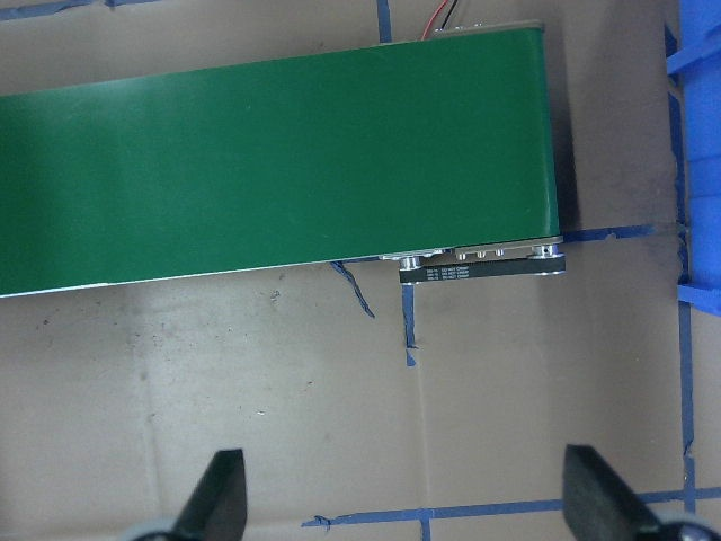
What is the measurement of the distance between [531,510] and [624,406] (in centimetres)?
12.5

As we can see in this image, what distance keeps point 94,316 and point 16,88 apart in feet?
0.70

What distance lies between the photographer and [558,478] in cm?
47.0

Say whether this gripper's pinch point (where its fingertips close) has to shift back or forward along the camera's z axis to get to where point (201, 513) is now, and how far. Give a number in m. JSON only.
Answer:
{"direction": "back", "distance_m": 0.048}

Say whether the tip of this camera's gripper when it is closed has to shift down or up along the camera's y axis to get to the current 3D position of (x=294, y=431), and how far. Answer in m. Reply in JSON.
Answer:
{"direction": "down", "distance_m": 0.088}

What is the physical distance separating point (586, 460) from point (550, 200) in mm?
280

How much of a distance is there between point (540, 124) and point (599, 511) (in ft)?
1.02

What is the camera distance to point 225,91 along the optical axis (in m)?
0.39

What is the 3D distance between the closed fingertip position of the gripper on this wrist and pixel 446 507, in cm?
36.0

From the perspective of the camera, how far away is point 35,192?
0.40 metres

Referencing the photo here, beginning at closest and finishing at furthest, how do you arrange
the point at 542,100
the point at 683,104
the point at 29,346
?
the point at 542,100, the point at 683,104, the point at 29,346

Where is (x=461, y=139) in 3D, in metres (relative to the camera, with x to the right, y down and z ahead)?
(0.072, -0.096, 0.382)

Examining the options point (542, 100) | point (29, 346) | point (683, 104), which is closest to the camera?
point (542, 100)

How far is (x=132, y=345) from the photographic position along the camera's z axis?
476 millimetres

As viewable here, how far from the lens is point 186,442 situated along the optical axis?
1.579 ft

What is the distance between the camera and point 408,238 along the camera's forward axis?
0.39m

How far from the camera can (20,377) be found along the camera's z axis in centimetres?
48.2

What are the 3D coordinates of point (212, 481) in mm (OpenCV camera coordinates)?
(-36, 51, 126)

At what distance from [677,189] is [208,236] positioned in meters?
0.39

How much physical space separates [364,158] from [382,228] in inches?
2.09

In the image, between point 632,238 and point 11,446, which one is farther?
point 11,446

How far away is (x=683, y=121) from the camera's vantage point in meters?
0.44

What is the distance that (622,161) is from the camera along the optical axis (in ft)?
1.46

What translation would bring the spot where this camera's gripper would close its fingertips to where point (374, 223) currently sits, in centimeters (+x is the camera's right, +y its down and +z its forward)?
(-0.3, -9.2, 22.8)

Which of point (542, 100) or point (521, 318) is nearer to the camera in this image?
point (542, 100)

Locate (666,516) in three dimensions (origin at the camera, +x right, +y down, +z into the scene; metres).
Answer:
(0.273, 0.222, 0.469)

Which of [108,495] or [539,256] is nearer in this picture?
[539,256]
